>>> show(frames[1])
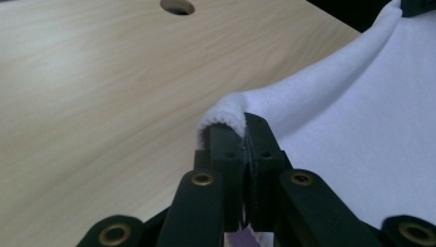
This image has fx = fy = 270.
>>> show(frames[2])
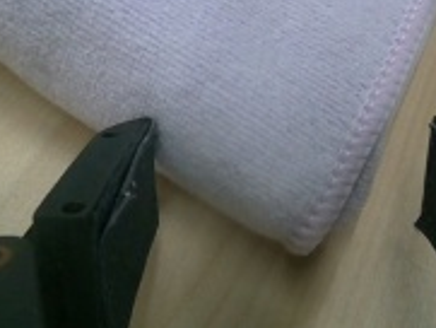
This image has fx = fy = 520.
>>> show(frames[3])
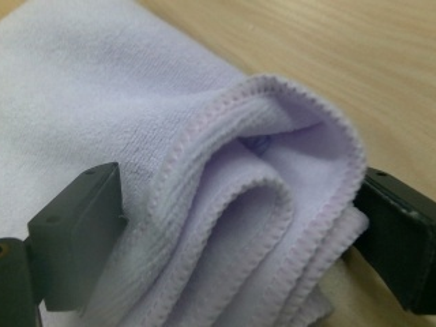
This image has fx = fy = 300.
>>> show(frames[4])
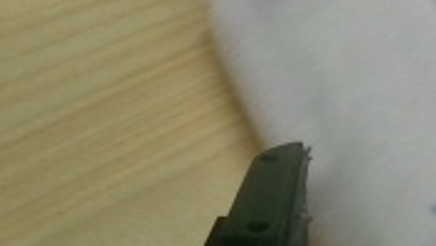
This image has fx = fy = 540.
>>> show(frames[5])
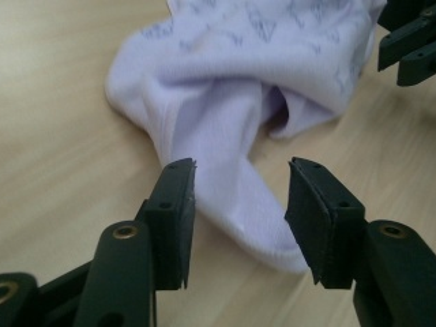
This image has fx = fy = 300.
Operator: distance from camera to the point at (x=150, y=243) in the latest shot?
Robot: It's roughly 66 millimetres from the lens.
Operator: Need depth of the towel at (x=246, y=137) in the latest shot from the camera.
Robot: The depth is 162 millimetres.
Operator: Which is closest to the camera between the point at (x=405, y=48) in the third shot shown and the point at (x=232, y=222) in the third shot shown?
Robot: The point at (x=232, y=222) in the third shot shown is the nearer one.
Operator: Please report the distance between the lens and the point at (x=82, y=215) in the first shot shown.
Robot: I'd estimate 175 millimetres.
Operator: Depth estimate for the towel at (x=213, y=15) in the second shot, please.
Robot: Depth: 98 millimetres.
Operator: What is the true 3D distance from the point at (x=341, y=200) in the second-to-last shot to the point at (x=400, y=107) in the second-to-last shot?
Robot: Roughly 37 millimetres in a straight line.
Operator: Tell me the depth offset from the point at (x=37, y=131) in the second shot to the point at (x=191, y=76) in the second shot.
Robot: Depth difference is -22 millimetres.
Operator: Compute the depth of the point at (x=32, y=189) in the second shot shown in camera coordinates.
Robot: Close to 112 millimetres.
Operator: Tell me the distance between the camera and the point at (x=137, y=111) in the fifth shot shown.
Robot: Its depth is about 176 millimetres.
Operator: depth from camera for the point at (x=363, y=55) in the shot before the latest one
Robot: 158 millimetres or so.
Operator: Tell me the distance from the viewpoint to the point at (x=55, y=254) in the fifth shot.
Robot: Depth: 131 millimetres.
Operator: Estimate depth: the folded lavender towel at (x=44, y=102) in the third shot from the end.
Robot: Maybe 154 millimetres.
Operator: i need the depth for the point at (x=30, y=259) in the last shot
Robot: About 127 millimetres.
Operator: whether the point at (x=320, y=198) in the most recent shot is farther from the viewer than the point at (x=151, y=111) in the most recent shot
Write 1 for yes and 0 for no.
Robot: 0
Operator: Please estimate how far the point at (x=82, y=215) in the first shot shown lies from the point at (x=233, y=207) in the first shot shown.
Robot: Estimated: 138 millimetres.
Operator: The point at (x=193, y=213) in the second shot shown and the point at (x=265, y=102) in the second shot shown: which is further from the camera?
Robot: That's the point at (x=193, y=213) in the second shot shown.
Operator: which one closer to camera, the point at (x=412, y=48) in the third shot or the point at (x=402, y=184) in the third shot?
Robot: The point at (x=402, y=184) in the third shot.
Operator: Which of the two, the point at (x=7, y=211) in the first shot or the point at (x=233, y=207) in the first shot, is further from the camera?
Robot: The point at (x=7, y=211) in the first shot lies farther out.
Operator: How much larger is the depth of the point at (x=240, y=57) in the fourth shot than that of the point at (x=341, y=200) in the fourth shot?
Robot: Just about 21 millimetres.
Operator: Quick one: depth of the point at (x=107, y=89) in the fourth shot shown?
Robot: I'd estimate 142 millimetres.
